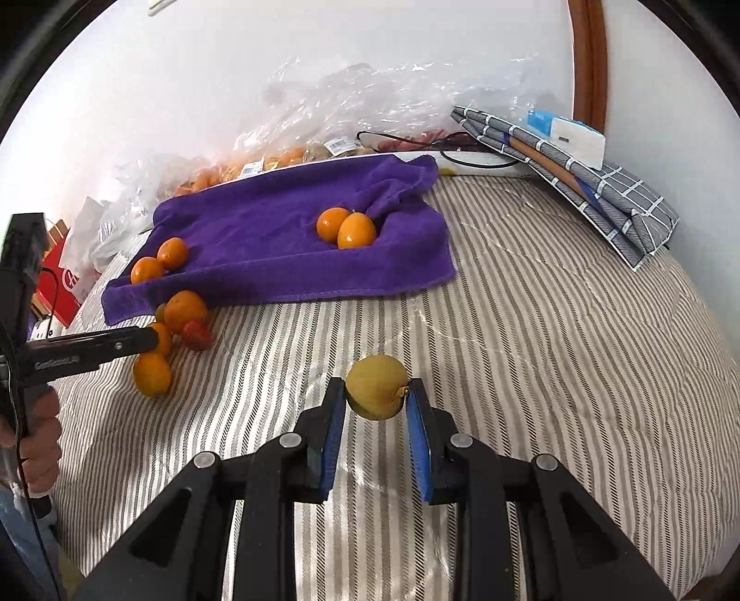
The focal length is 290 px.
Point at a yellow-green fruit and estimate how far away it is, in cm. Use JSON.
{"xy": [376, 391], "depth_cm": 11.1}
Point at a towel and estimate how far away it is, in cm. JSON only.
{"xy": [287, 245], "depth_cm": 26.1}
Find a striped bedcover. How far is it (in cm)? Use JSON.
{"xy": [555, 324], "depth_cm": 17.1}
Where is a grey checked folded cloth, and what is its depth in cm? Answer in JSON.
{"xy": [583, 176], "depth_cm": 20.4}
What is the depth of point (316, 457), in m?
0.073
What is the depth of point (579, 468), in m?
0.108
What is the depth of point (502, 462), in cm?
7.1
